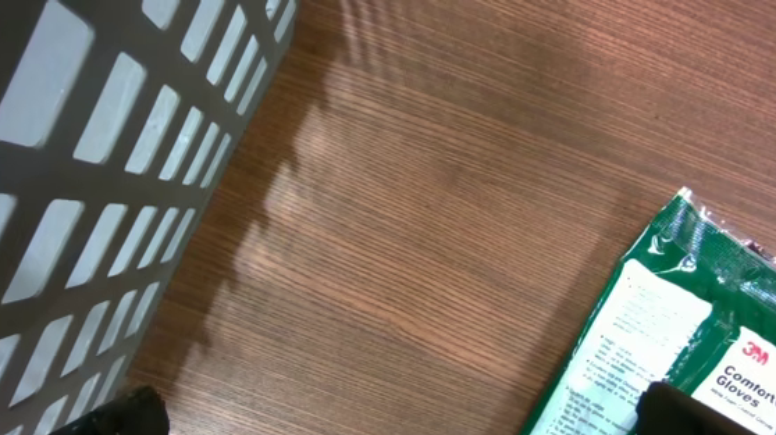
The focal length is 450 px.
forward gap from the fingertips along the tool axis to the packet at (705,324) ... 0.132 m
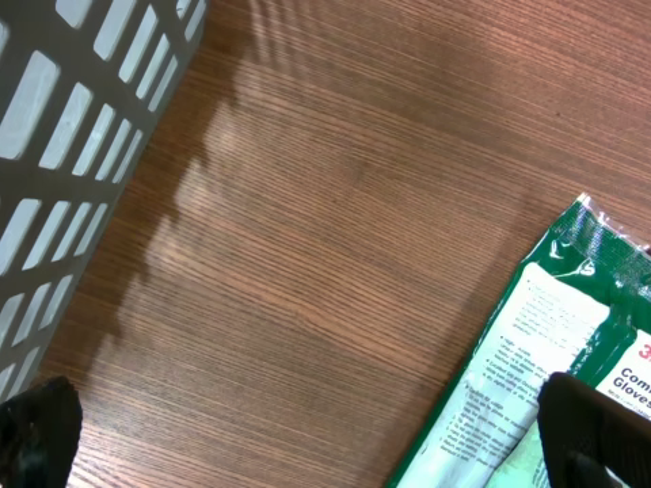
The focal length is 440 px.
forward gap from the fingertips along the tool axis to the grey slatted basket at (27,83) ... 0.052 m
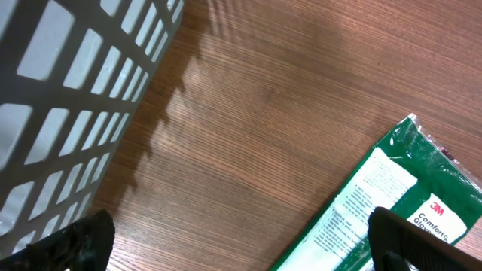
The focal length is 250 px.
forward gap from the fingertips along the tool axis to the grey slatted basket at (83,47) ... 0.036 m
